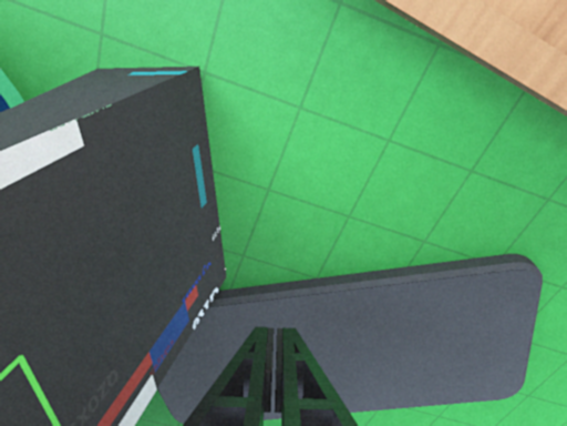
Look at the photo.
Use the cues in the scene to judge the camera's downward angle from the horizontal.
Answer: 59 degrees
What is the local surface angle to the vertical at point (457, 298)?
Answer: 90 degrees
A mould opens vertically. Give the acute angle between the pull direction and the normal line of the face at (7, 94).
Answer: 85 degrees
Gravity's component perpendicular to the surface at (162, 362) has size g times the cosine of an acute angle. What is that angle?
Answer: 76 degrees
